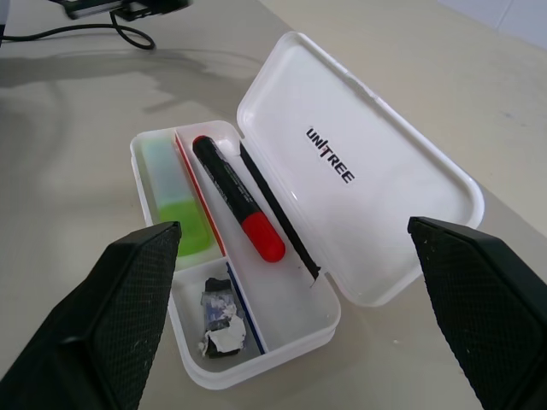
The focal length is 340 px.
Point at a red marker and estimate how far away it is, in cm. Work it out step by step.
Location: (236, 195)
Edges: (228, 206), (248, 192)
Span in the image = √((248 - 228)² + (206 - 192)²) = 24 px
Actual span ≈ 1.8 cm
Distance from the camera = focal length × actual span / span in the image = 340 × 1.8 / 24 = 25.5 cm
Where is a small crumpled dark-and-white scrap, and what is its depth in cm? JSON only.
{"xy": [216, 318], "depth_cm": 17.8}
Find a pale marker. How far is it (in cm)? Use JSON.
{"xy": [175, 202], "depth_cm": 24.2}
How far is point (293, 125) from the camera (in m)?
0.257
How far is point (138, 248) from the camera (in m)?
0.072
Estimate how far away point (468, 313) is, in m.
0.073
